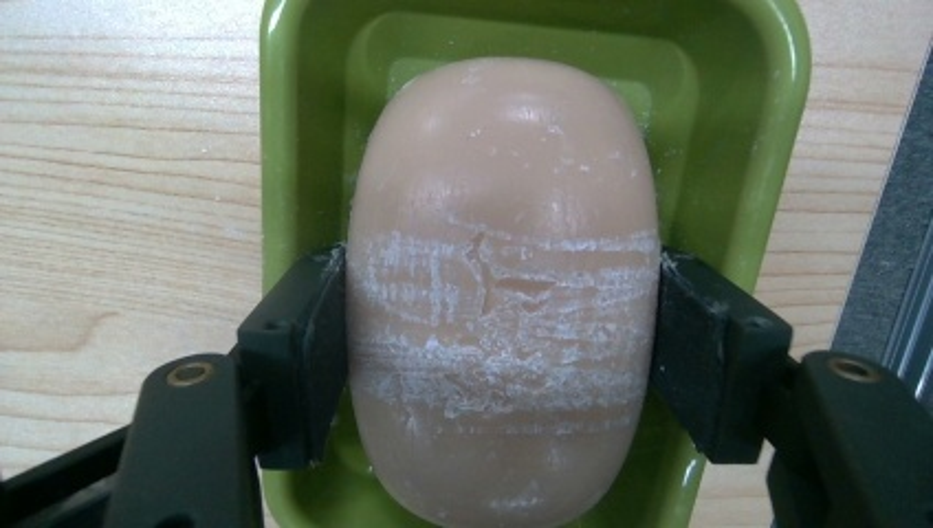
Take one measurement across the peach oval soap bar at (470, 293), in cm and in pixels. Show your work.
Real size ≈ 5.1 cm
Edges: (348, 293), (654, 293)
Size in pixels = 654 − 348 = 306 px
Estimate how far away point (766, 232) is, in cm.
8.5
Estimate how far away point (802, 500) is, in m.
0.061
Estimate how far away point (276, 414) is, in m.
0.067
